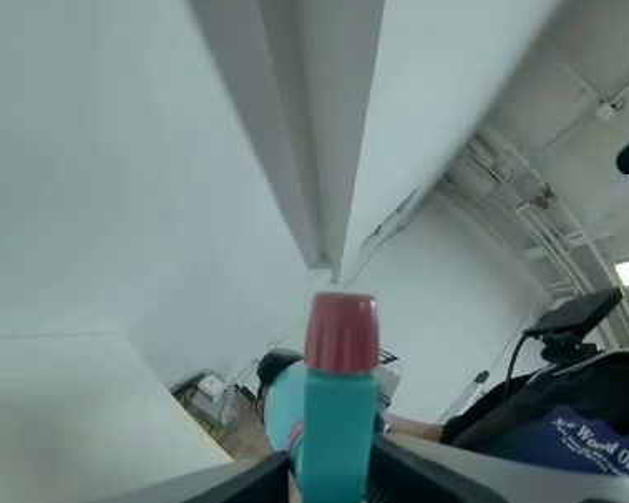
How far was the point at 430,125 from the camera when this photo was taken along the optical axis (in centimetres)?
73.0

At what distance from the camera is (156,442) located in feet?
1.14

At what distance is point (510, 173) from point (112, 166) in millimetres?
2420

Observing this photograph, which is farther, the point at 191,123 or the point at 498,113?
the point at 498,113

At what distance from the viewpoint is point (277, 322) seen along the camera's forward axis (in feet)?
7.16

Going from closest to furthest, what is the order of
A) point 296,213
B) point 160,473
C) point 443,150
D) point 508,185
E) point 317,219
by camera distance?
point 160,473 → point 296,213 → point 317,219 → point 443,150 → point 508,185

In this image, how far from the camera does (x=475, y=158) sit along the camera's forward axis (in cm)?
194.2

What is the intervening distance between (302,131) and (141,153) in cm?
36.4

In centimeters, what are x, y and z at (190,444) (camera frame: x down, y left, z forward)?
(39.8, 27.8, 40.3)

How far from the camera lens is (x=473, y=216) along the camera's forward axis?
2.45 metres

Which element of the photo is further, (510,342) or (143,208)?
(510,342)

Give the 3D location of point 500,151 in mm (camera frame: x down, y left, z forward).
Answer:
(-858, -1431, 1718)

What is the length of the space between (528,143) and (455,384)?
2.19 meters

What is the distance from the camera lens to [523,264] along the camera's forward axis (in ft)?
7.43

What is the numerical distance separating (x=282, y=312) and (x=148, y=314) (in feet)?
5.15

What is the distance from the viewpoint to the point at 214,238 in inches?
24.39

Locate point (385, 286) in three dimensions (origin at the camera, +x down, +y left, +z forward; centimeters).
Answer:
(31.6, -67.7, 230.8)

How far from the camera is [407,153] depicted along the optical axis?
0.78 m

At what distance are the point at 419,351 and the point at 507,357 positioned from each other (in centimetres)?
104.1

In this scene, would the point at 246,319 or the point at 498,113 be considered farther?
the point at 498,113

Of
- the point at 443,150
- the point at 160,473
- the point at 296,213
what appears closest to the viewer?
the point at 160,473

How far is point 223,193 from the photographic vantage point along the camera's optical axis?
530mm

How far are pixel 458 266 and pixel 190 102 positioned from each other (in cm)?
259.7
